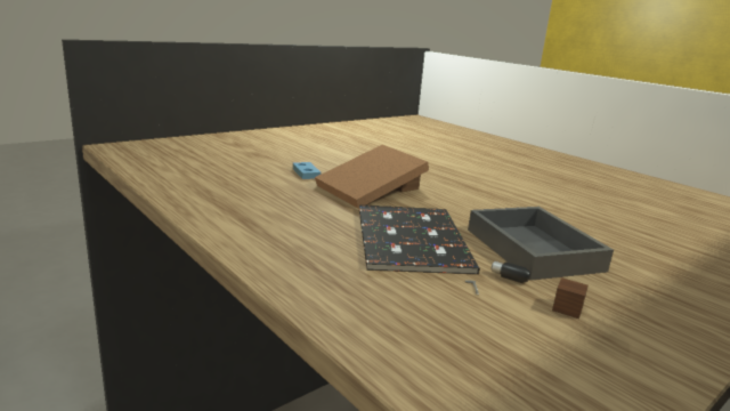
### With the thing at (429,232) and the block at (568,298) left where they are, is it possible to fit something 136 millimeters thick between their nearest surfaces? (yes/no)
no

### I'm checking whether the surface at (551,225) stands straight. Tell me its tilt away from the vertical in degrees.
approximately 1°

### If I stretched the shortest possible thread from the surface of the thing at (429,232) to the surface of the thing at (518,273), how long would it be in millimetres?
approximately 14 millimeters

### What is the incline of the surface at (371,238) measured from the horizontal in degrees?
approximately 1°

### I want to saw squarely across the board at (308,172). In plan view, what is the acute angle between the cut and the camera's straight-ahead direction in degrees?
approximately 67°

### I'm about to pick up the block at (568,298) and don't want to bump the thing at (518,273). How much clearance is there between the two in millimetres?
approximately 40 millimeters

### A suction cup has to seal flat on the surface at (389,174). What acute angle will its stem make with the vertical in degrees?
approximately 17°

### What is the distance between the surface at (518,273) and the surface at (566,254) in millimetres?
approximately 72 millimeters

